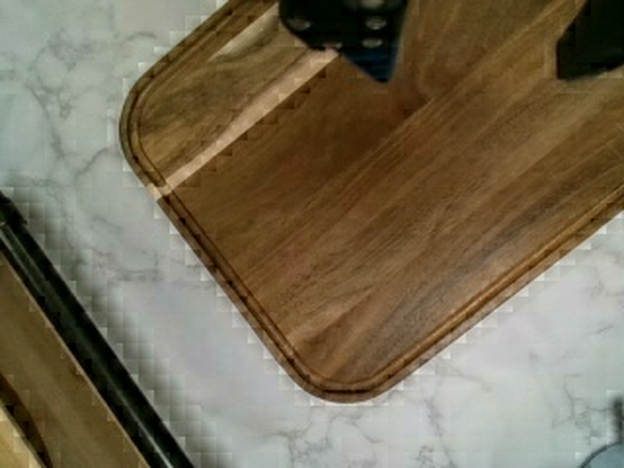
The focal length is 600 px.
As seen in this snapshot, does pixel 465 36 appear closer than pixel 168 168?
Yes

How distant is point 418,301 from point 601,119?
0.618 feet

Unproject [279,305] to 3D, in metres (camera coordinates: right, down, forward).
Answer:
(-0.024, 0.054, 0.458)

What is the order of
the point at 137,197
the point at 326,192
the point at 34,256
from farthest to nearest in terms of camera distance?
the point at 137,197 → the point at 326,192 → the point at 34,256

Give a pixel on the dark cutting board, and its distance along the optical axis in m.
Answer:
[404,205], 0.445 m

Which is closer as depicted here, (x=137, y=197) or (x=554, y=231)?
(x=554, y=231)

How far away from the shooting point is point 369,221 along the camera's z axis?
449mm

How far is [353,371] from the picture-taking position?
1.454 ft

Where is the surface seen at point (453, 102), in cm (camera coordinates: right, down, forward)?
(10.6, -9.9, 44.3)

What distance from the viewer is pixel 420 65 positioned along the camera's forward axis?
0.45 meters

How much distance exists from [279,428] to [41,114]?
1.049 feet

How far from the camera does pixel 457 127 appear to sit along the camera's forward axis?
441mm

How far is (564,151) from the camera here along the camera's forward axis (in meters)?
0.43

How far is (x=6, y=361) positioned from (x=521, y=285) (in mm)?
357

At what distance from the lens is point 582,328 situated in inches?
16.92

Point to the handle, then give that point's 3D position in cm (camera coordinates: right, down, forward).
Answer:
(63,322), at (-15.9, 5.7, 40.3)

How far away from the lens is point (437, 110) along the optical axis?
445mm

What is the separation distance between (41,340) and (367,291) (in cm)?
24.0

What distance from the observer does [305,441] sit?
0.46m
